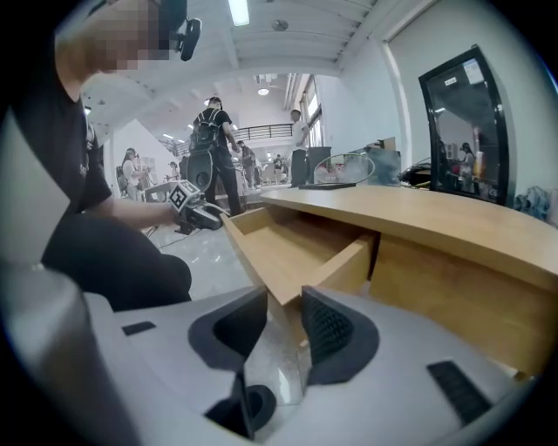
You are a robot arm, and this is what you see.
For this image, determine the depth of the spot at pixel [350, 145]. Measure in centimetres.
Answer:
Somewhere near 218.6 centimetres.
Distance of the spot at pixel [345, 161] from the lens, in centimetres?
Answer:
It's about 155.8 centimetres away.
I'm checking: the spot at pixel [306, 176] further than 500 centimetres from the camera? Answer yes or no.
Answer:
no
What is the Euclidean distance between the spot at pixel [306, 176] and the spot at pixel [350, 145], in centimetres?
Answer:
approx 107.9 centimetres
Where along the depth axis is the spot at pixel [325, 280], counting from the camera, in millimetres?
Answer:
111 millimetres or so.
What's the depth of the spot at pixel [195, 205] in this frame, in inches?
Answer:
It's 14.2 inches away.
